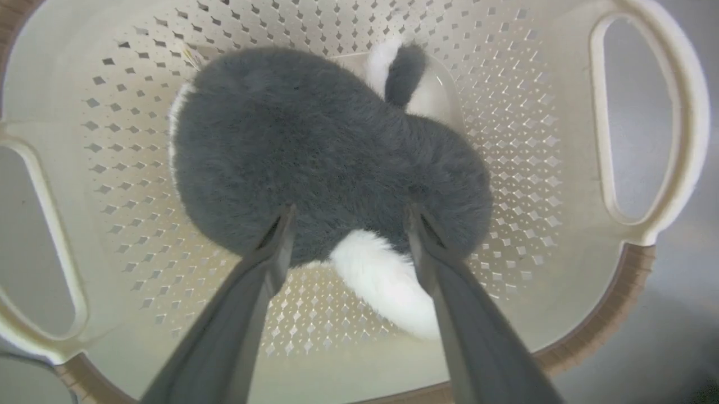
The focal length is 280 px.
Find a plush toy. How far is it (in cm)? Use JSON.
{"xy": [314, 151], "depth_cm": 15.3}
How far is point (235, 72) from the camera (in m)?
0.149
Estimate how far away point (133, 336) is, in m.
0.154
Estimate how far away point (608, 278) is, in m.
0.133
